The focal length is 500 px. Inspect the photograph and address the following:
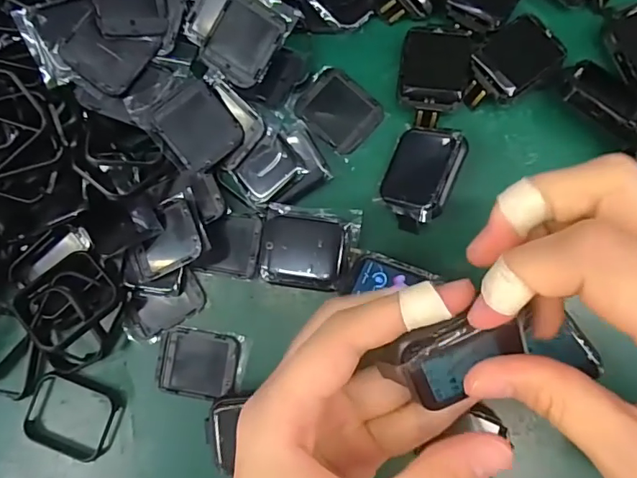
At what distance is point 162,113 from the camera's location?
0.246 metres

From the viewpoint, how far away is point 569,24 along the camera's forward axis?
0.255 m

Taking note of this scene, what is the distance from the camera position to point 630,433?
140 mm

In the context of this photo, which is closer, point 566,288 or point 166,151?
point 566,288

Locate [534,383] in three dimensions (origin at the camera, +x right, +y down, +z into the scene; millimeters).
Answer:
(67, 45, 155)

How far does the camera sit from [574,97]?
233 mm

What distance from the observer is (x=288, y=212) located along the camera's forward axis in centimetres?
24.4

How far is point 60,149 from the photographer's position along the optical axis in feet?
0.777

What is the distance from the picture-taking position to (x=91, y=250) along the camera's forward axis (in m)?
0.252

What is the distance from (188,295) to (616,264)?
0.638 ft

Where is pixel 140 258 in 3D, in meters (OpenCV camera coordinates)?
(-0.091, 0.010, 0.254)

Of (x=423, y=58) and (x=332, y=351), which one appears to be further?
(x=423, y=58)

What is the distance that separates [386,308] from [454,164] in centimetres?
10.0

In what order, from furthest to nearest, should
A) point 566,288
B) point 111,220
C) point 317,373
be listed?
point 111,220 > point 317,373 > point 566,288

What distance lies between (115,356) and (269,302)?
87mm

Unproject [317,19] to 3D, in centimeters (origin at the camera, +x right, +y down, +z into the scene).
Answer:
(-0.1, -11.5, 26.1)

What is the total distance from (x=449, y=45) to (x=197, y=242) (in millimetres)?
176

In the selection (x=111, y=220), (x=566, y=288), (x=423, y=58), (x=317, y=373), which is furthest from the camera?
(x=423, y=58)

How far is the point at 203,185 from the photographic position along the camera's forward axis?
0.835ft

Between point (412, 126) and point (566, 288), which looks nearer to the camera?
point (566, 288)

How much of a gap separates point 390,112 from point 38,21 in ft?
0.558

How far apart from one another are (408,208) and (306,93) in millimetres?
82

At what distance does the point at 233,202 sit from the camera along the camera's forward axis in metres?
0.253
